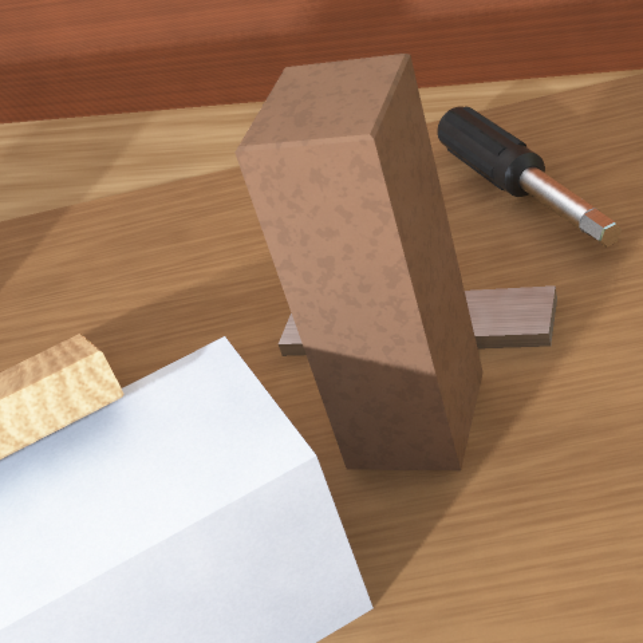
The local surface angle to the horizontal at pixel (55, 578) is 0 deg.
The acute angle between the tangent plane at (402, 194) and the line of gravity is 0 deg.
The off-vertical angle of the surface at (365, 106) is 90 deg.
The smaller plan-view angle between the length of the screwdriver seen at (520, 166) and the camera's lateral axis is 66 deg.
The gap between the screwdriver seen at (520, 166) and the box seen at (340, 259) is 5.3 centimetres.
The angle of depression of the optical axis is 36 deg.
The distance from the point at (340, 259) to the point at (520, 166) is 12.7 centimetres.
